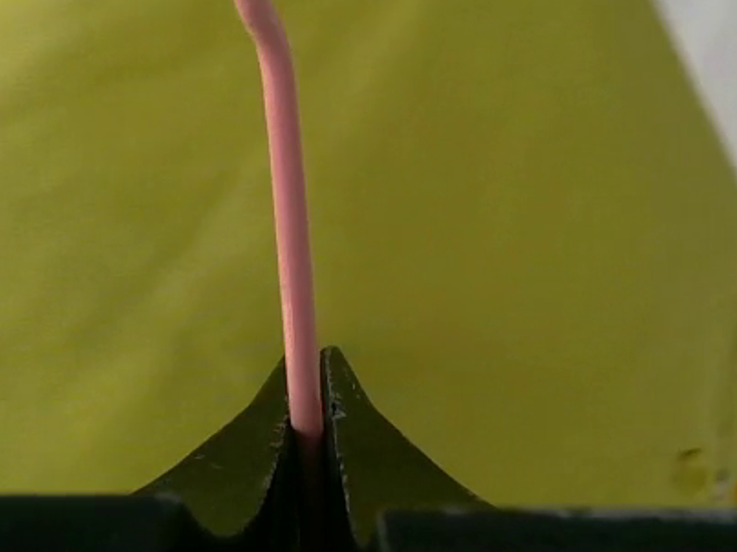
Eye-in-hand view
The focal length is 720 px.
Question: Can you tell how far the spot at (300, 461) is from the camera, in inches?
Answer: 3 in

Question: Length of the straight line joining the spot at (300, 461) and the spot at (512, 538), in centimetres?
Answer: 6 cm

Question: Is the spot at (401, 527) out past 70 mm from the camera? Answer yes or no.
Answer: no

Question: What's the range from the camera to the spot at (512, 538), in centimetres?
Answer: 3 cm

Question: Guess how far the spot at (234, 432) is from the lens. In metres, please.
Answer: 0.10 m

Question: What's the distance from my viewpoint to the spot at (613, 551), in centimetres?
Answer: 3 cm

